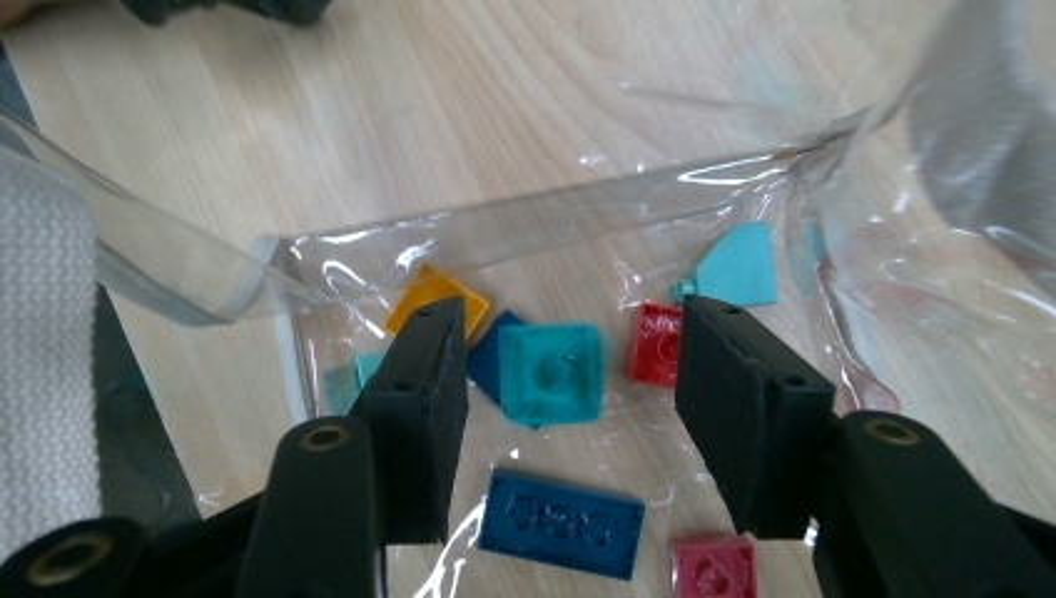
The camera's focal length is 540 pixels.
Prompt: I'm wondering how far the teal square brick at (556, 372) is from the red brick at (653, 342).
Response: about 1.6 inches

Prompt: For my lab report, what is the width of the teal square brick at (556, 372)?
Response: about 1.6 inches

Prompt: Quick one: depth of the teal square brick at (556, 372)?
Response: about 8.4 inches

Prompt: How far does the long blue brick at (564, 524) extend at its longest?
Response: about 2.5 inches

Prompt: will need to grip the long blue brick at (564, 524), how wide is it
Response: about 1.4 inches

